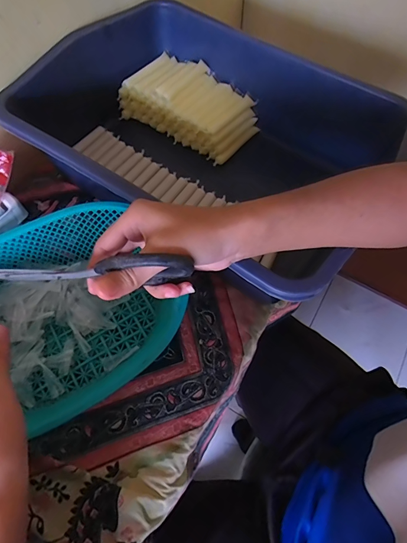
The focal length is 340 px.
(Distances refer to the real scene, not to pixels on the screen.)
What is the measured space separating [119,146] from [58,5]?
21.0 centimetres

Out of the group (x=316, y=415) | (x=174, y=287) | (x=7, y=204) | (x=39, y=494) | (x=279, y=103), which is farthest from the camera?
(x=279, y=103)

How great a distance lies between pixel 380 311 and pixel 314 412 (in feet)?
2.632

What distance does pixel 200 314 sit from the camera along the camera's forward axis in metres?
0.477

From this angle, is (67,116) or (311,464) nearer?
(311,464)

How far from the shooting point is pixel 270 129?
62.1 cm

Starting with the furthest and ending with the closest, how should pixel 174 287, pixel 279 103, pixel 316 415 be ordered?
pixel 279 103 > pixel 316 415 > pixel 174 287

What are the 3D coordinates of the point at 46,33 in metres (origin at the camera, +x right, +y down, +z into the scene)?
(-0.229, -0.349, 0.499)

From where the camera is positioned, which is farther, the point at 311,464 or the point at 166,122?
the point at 166,122

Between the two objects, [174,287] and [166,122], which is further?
[166,122]

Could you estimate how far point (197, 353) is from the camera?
452mm

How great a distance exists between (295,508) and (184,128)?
59.1cm

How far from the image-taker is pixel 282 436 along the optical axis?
523 millimetres

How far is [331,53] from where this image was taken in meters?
0.990

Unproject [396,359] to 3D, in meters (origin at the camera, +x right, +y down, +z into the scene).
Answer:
(0.663, 0.301, 1.174)

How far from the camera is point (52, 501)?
38.2 cm

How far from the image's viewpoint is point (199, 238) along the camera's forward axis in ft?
0.818

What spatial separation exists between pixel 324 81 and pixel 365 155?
133 millimetres

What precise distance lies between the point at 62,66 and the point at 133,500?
596mm

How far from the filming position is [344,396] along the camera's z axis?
53.8cm

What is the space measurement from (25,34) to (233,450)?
1.054 m

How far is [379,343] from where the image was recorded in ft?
3.929

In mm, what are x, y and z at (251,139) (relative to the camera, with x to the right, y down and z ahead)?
(94, -255, 651)
